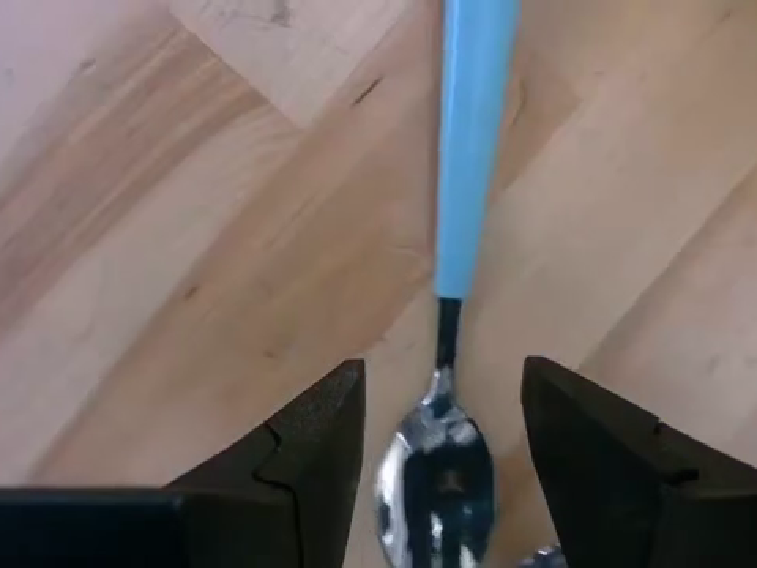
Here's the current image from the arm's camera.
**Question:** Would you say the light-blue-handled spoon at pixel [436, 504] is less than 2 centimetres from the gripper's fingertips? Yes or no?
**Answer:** No.

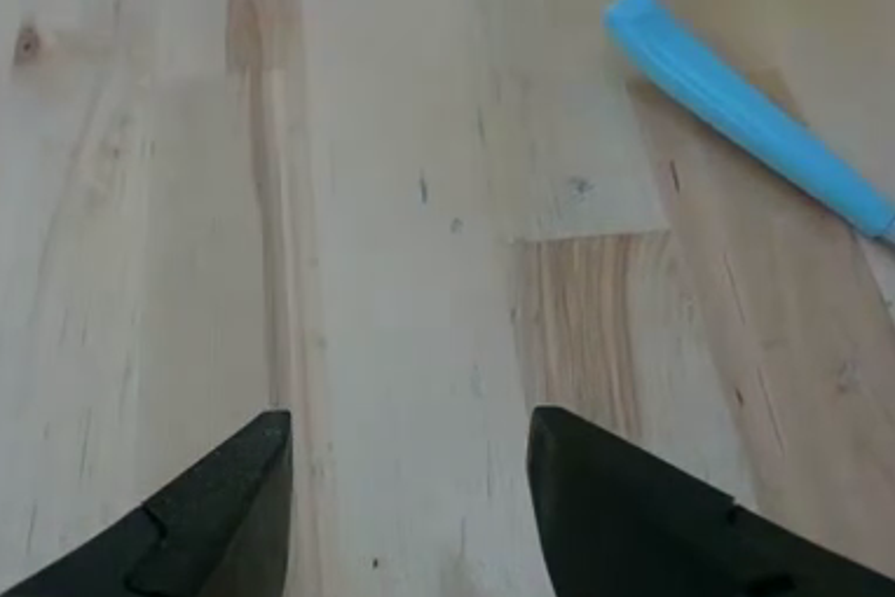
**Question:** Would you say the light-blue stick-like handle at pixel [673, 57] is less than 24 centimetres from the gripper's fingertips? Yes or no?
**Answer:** Yes.

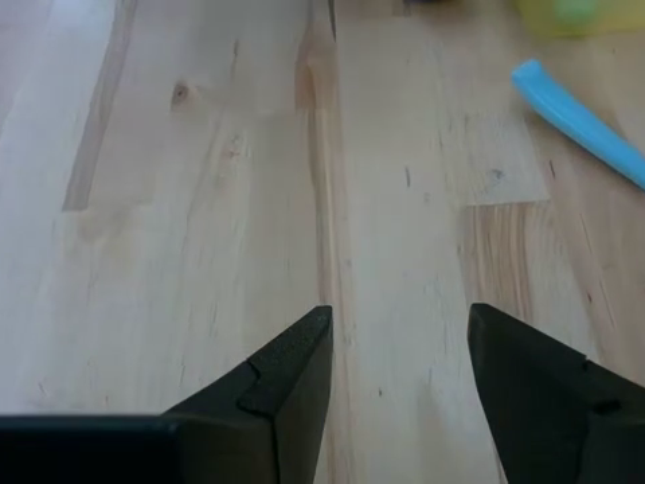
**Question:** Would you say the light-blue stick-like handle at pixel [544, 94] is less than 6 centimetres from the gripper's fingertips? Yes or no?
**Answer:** No.

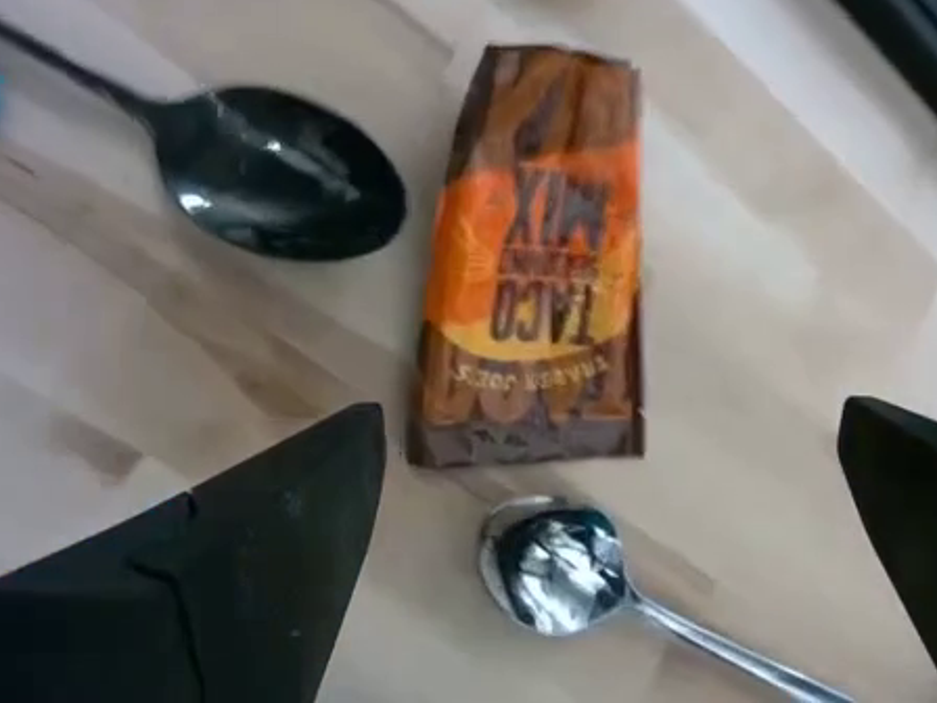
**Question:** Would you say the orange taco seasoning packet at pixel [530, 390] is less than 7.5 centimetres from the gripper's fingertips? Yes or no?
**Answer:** No.

